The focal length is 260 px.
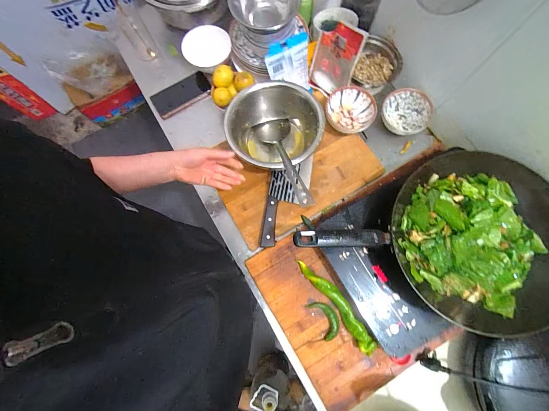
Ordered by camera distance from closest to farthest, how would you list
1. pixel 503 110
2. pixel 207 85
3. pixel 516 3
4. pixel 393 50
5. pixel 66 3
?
pixel 516 3
pixel 503 110
pixel 393 50
pixel 207 85
pixel 66 3

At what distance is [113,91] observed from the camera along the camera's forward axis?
56.17 inches

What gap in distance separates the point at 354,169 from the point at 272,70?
1.026 feet

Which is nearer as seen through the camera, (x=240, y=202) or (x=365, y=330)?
(x=365, y=330)

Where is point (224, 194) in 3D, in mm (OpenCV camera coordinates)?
(-123, -27, 637)

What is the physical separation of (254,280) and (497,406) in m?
0.508

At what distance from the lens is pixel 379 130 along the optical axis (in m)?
0.694

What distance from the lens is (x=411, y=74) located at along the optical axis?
24.85 inches

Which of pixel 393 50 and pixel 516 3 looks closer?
pixel 516 3

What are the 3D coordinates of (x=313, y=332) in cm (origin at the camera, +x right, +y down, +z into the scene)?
(8.3, 27.2, 55.8)

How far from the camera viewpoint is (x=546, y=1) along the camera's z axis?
1.232 feet

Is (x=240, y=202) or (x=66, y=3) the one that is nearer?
(x=240, y=202)

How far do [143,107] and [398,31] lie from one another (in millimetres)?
1391

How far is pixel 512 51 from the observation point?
0.450 m

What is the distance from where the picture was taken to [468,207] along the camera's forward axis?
0.485 meters

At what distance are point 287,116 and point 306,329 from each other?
0.510 metres

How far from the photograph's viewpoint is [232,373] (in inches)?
47.29

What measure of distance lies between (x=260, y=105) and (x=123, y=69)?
118.7cm

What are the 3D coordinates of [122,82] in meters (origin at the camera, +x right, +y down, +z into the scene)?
(-0.825, -0.669, 1.414)

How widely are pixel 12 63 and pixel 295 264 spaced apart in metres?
1.601

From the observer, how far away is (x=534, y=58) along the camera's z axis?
43.8 centimetres

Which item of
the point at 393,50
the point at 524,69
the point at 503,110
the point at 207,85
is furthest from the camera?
the point at 207,85

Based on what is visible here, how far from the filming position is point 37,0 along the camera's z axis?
42.79 inches
